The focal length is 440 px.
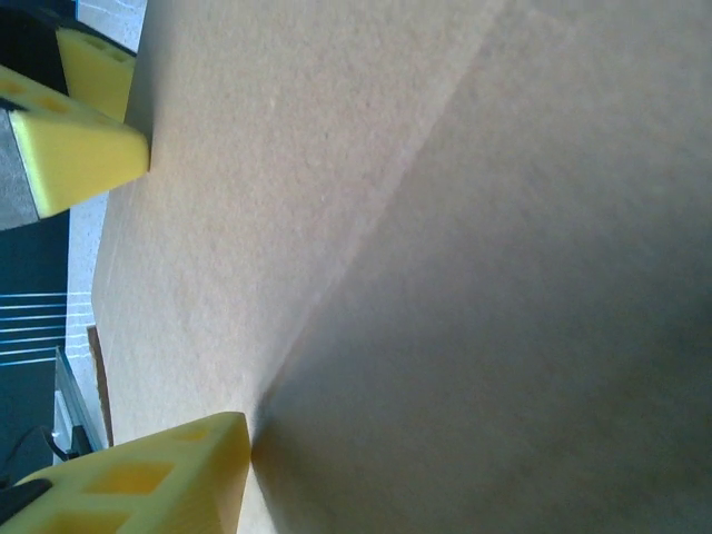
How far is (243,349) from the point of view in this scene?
0.11 metres

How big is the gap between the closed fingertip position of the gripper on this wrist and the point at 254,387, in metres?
0.03

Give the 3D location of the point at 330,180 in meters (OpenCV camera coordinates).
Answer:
(-0.005, -0.018, 0.084)

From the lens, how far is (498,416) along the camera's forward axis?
0.202ft

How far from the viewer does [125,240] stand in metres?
0.19

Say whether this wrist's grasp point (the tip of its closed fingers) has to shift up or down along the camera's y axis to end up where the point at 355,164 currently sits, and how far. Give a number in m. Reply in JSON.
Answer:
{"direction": "up", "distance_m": 0.054}

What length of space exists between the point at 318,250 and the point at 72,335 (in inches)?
24.63

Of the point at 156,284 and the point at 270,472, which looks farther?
the point at 156,284

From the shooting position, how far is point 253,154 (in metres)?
0.10

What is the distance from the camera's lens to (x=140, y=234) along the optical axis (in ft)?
0.56

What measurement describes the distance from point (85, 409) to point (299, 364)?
1.850 feet

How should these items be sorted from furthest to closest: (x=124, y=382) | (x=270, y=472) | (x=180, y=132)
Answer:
1. (x=124, y=382)
2. (x=180, y=132)
3. (x=270, y=472)

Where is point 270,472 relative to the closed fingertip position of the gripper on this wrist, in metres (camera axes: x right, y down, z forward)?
(-0.023, 0.014, 0.013)

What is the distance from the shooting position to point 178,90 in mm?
136

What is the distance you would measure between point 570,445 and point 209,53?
0.12m

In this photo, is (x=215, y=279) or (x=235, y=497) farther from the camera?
(x=215, y=279)

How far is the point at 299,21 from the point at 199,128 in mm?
52

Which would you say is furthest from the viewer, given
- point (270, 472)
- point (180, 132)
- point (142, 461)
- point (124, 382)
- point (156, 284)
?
point (124, 382)

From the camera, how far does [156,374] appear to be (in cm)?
16.5

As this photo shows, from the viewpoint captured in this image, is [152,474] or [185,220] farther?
[185,220]

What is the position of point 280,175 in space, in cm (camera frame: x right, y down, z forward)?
(-1.7, -2.1, 9.7)

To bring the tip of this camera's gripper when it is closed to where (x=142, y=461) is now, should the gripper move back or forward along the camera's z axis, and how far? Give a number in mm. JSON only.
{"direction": "back", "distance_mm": 22}

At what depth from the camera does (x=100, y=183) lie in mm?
149

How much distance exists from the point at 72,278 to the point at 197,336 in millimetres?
558

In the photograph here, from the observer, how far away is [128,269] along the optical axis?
184 mm

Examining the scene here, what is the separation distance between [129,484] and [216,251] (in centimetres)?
6.5

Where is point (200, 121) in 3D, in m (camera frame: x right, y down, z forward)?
(-0.045, -0.043, 0.126)
